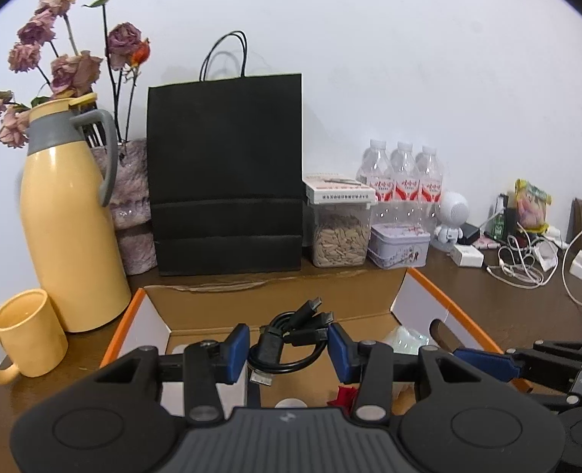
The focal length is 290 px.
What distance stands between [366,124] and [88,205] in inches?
20.19

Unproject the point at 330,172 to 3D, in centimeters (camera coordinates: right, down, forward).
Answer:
(7.9, -13.1, 56.5)

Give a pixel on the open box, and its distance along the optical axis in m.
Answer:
(433,293), 0.287 m

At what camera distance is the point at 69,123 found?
0.845 ft

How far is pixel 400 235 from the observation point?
0.48 m

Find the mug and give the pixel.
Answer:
(29,331)

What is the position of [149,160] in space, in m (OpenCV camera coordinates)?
(-0.229, -0.129, 0.410)

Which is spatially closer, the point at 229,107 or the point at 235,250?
the point at 229,107

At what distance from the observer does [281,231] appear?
46.7 centimetres

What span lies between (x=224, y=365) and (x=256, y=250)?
0.38 metres

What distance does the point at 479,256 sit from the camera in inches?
19.29

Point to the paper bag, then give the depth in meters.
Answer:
[225,171], 0.432 meters

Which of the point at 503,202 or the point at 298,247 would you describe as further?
the point at 503,202

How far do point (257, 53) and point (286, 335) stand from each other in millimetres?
523

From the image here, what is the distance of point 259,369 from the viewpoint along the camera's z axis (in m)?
0.14

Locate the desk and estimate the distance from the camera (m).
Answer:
(498, 304), 0.368 m

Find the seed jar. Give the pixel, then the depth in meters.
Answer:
[340,228], 0.474 meters

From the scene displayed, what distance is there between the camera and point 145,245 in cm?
46.4

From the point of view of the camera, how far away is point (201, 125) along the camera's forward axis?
40.6cm

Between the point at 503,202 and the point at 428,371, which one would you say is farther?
the point at 503,202

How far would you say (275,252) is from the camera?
1.561 feet

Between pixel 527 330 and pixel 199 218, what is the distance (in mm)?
555

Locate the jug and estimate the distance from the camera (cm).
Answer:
[69, 224], 27.0 cm
